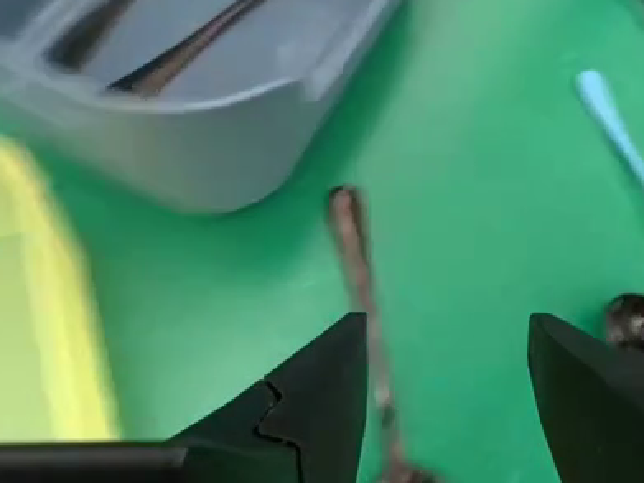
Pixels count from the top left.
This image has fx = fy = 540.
distance from camera to the dark-handled spoon seen at (358, 272)? (Unit: cm)
approx. 26 centimetres
Does the camera see the spot at (480, 462) from a shorter distance than the spot at (86, 206)?
yep
What's the camera's distance to the spot at (119, 223)? (Unit: cm)
approx. 26 centimetres
What depth does the camera see the spot at (562, 50) at? (Unit: cm)
approx. 32 centimetres
Check the photo: how much farther is the spot at (391, 81) than the spot at (150, 348)? (Unit: cm)
approx. 6 centimetres
Looking at this photo, what's the depth of the spot at (605, 256)? (Unit: cm)
approx. 27 centimetres
